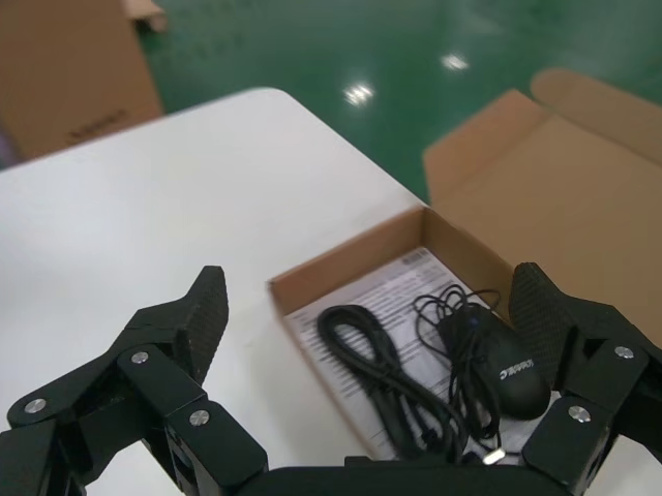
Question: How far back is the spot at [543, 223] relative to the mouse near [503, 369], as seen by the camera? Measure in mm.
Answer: 58 millimeters

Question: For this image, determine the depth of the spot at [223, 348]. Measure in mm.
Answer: 393 millimeters

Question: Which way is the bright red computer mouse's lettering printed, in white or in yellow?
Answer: The mouse is black, not red, and its lettering is white.

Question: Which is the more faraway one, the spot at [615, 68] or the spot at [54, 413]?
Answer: The spot at [615, 68]

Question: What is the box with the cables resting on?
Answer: A white table

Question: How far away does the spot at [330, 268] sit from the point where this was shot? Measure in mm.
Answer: 393 millimeters

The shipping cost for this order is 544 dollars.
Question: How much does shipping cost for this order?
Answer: 544 dollars

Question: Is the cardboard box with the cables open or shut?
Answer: Open

